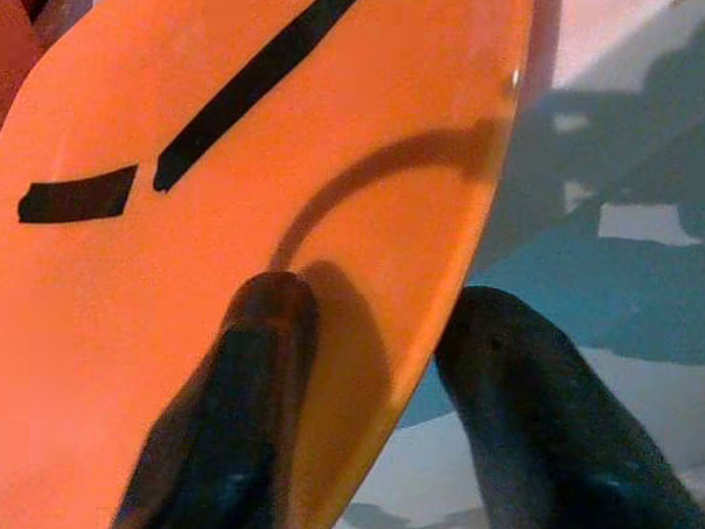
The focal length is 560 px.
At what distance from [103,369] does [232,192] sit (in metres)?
0.06

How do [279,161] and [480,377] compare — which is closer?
[480,377]

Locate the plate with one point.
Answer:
(174, 279)

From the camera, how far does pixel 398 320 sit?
0.09 metres

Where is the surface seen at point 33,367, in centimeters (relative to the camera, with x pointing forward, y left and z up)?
(17.0, 10.0, -3.2)

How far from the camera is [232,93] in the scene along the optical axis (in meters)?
0.15

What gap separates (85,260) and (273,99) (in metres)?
0.08

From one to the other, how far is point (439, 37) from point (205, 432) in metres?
0.08

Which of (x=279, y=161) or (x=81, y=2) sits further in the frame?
(x=81, y=2)

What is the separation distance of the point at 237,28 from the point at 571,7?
0.327 ft

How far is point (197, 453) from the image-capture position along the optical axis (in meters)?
0.06

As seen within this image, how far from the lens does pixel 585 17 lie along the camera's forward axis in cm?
8.8

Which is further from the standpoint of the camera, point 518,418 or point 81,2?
point 81,2

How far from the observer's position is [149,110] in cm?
17.7

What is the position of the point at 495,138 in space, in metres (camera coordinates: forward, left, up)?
(0.085, -0.022, 0.019)

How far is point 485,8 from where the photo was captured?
9.3 cm

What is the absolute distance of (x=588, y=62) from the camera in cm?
8.7

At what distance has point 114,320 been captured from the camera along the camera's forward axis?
0.488ft
